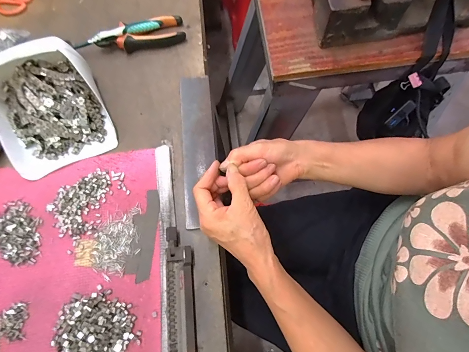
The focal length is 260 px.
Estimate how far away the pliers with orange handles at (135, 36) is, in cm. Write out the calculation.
Edges: (95, 43), (182, 25)
True span ≈ 15.7 cm
Apparent span = √((182 − 95)² + (43 − 25)²) = 89 px
Distance = focal length × true span ÷ apparent span = 260 × 15.7 ÷ 89 = 45.9 cm
